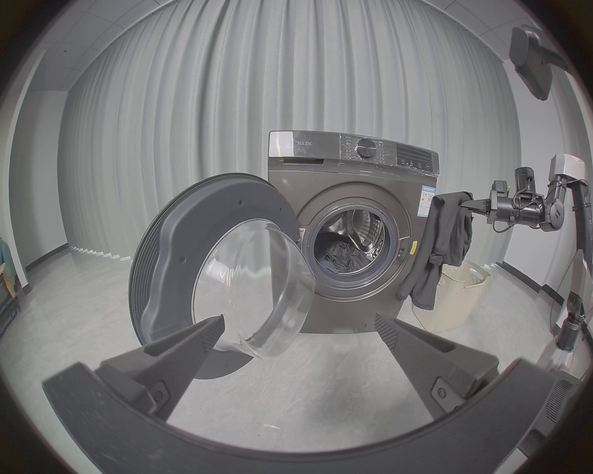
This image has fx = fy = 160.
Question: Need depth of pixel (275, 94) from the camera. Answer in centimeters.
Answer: 78.3 centimeters

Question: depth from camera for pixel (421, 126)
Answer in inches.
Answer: 31.4 inches

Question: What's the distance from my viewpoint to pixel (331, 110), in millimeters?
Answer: 838 millimeters

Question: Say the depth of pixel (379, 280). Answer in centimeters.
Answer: 59.4 centimeters

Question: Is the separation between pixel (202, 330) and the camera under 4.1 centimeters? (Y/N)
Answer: N

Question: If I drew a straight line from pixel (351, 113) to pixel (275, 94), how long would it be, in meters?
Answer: 0.486 meters

